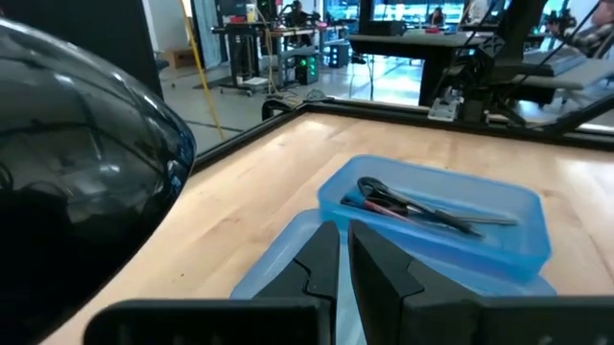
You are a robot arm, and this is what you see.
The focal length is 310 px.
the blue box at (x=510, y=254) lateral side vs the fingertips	right
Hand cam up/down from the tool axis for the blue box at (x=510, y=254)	down
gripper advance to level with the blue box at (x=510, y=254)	12 centimetres
